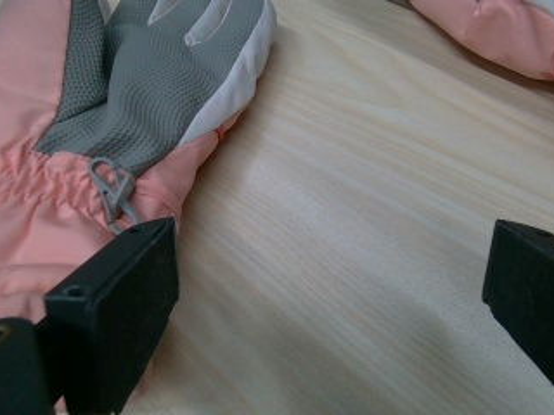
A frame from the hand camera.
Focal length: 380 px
Query: From the camera's point of view, how much farther is pixel (248, 158) than pixel (520, 395) in cm? Return JSON.
Result: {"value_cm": 5.8}
Query: From the camera's point of view, which is nearer: pixel (530, 47) or the small grey clip seen at (113, 192)? Return JSON.
Result: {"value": "small grey clip seen at (113, 192)"}
Query: Distance, the small grey clip seen at (113, 192) to pixel (541, 97) in cm? Return JSON.
Result: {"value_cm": 17.7}
Query: Pixel (251, 140) is how far from pixel (530, 47) in cm? Return JSON.
Result: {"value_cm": 12.1}
Query: Compare the depth of pixel (541, 97) and pixel (296, 38); which is closer to the camera? Return JSON.
Result: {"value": "pixel (541, 97)"}
Query: Camera distance of pixel (251, 140) in cm? Return JSON.
Result: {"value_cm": 16.9}
